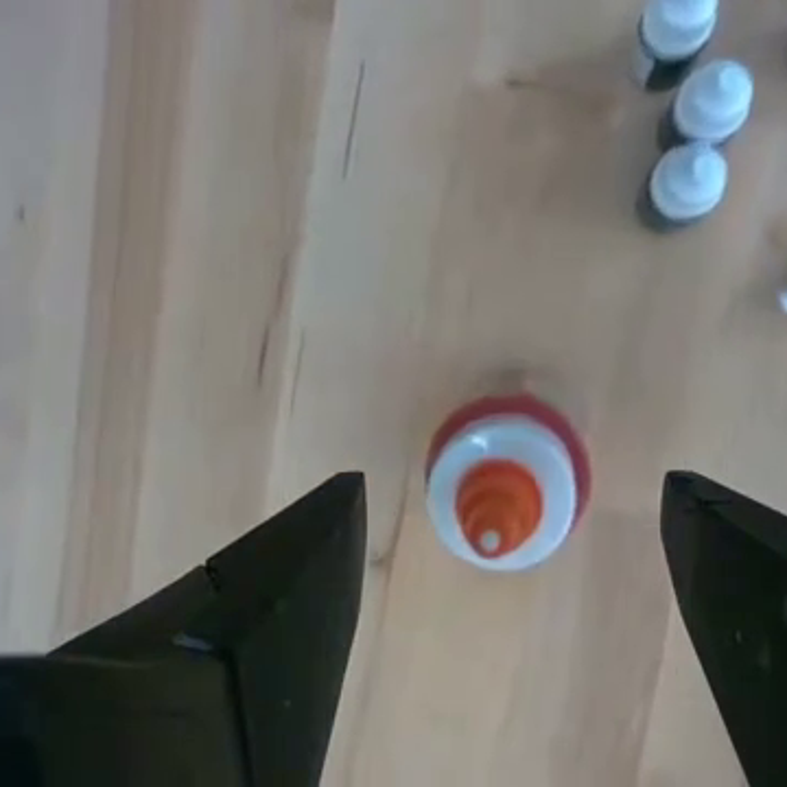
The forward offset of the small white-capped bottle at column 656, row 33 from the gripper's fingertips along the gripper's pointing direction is 101 mm.
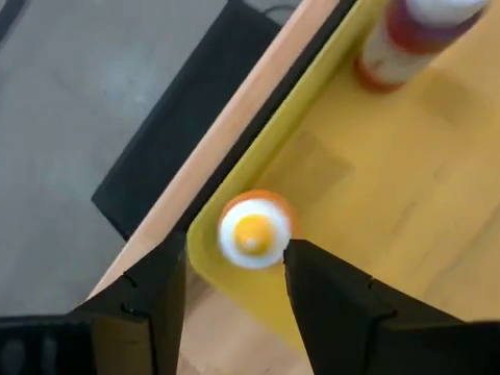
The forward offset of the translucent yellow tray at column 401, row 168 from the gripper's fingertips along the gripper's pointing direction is 105 mm.
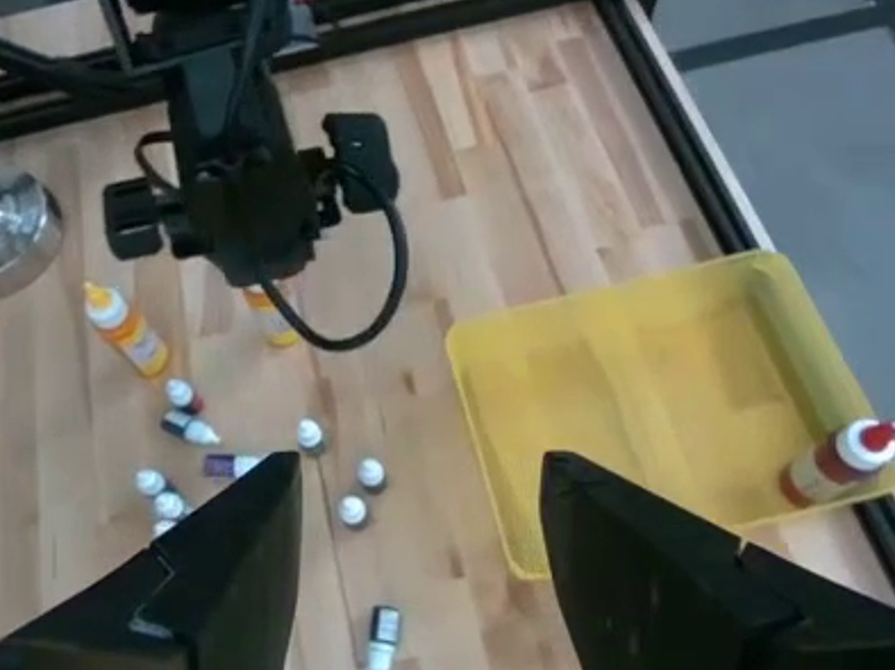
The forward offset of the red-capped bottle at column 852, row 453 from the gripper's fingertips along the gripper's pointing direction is 295 mm.
